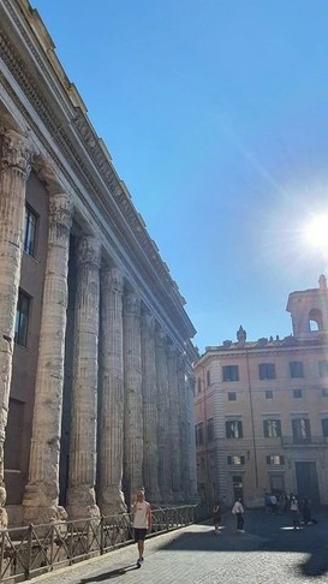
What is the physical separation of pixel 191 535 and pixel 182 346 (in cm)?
1918

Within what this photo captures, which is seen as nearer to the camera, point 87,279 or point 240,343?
point 87,279

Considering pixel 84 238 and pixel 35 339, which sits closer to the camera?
pixel 35 339

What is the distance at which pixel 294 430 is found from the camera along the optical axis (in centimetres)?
4115

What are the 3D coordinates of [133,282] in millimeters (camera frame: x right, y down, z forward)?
(-1704, -333, 25907)

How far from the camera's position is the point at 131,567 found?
1014 centimetres

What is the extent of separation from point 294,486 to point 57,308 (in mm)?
31336

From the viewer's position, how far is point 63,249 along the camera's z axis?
1732cm

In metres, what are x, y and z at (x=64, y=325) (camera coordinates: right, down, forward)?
(-3.57, 1.25, 16.35)

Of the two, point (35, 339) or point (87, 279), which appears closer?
point (35, 339)

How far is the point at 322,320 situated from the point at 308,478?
1573 cm

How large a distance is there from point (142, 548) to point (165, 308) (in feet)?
73.2

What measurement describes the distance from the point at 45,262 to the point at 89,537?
9735mm

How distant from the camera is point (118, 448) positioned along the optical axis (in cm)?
1938

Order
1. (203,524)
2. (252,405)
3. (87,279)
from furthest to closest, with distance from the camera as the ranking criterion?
(252,405) > (203,524) > (87,279)

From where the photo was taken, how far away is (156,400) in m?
27.6

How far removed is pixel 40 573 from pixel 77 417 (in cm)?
747

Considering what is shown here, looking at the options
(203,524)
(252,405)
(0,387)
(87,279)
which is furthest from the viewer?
(252,405)

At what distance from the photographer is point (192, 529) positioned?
21820 millimetres

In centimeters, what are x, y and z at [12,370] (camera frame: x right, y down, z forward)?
(-487, 257, 1440)

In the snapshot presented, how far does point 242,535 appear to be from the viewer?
18354 mm

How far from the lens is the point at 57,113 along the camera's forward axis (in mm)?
17799

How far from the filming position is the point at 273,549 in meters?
13.9
